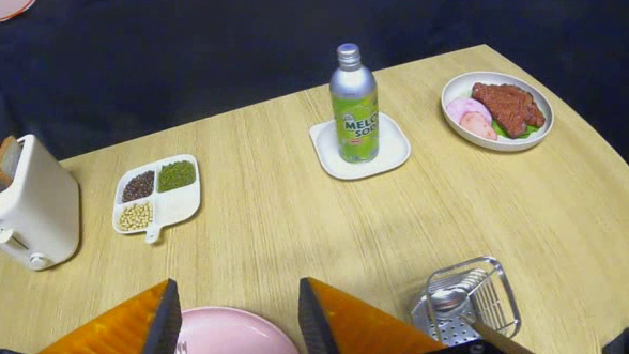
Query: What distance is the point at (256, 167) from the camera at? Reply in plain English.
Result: Around 53.9 cm.
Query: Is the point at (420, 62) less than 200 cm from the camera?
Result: yes
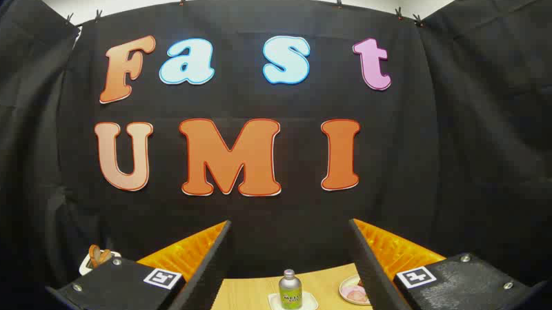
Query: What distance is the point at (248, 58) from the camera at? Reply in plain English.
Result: Around 75.5 cm.
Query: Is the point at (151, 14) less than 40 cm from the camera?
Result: no
